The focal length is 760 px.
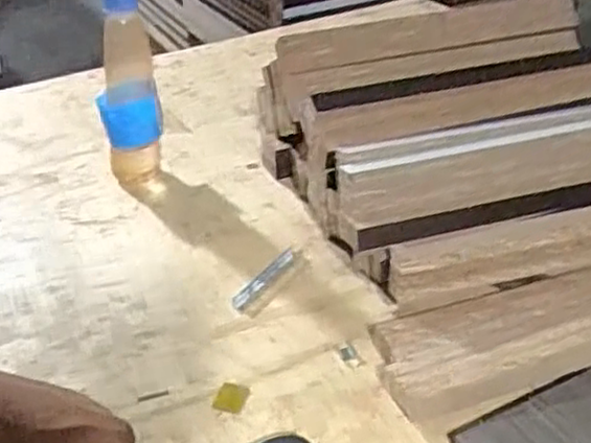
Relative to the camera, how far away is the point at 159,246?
27.51 inches

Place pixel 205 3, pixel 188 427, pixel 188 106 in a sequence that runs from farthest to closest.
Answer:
pixel 205 3 > pixel 188 106 > pixel 188 427

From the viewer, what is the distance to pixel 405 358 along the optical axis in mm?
542

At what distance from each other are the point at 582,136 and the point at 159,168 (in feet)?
1.375

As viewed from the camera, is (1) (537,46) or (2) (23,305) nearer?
(2) (23,305)

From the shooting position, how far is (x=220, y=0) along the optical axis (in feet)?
7.112

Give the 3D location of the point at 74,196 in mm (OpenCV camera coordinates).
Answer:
(-225, -25, 774)

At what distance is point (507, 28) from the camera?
781 millimetres

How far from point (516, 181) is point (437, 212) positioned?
0.080 m

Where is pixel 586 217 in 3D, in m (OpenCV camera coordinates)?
(0.233, -0.003, 0.621)

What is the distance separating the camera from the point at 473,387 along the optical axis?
51.6 cm

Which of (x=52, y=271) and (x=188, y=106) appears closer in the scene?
(x=52, y=271)

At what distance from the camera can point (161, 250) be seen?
0.694m

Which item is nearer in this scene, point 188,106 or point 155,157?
point 155,157

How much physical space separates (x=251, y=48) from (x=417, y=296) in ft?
2.046

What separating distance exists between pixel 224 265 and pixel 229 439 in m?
0.189

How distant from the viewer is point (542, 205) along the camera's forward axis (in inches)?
25.72

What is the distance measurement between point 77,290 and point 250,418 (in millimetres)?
209

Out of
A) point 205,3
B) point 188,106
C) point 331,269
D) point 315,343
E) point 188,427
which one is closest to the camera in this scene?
point 188,427

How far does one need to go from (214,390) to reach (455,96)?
13.42 inches

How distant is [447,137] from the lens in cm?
65.5

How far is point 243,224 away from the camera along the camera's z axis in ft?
2.391

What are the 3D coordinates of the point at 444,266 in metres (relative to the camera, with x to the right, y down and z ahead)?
(0.112, 0.034, 0.583)
